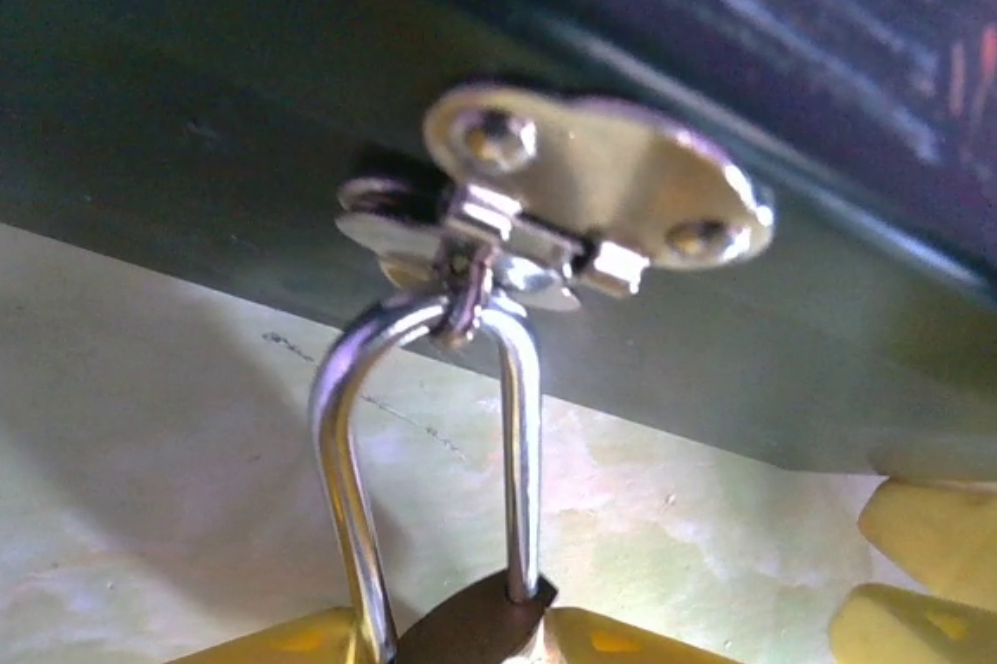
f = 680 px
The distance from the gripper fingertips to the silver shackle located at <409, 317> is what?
4.9 cm
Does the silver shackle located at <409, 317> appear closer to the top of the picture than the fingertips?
yes
